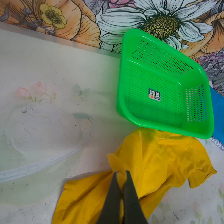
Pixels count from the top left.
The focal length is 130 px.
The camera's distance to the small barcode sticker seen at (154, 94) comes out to 44.9 cm.
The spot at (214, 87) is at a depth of 71.0 cm.
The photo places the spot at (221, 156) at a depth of 55.0 cm.
